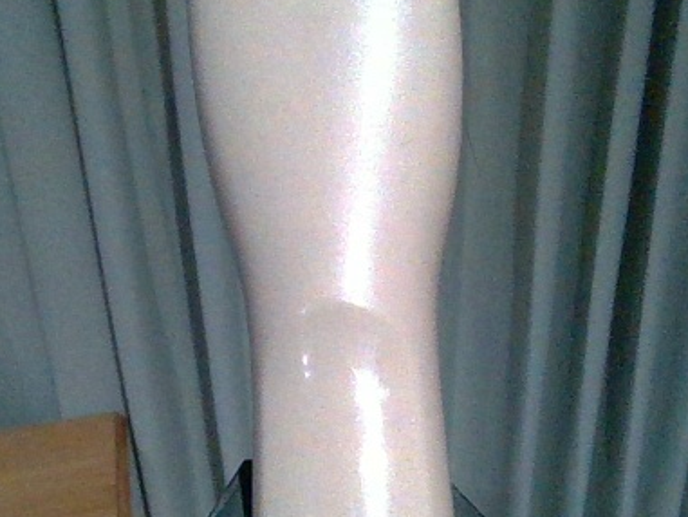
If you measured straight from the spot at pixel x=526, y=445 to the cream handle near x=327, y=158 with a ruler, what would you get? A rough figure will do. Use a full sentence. distance from the spot at pixel x=526, y=445 to the cream handle near x=327, y=158 is roughly 39 inches
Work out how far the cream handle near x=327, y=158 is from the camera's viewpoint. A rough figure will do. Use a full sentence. The depth of the cream handle near x=327, y=158 is 3 inches.
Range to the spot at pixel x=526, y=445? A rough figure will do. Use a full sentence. The distance between the camera and the spot at pixel x=526, y=445 comes out to 40 inches.
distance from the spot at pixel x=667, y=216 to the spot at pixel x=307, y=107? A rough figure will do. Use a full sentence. The straight-line distance between the spot at pixel x=667, y=216 and the spot at pixel x=307, y=107 is 37 inches.
